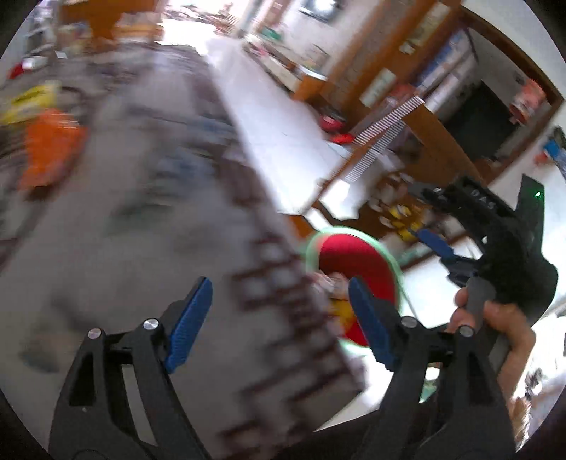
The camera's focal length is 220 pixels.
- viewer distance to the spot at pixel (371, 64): 1665 mm
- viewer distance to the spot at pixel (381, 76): 1688 mm
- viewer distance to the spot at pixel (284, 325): 189 mm
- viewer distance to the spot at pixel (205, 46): 2415 mm
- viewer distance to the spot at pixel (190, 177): 232 mm
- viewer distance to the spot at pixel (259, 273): 208 mm
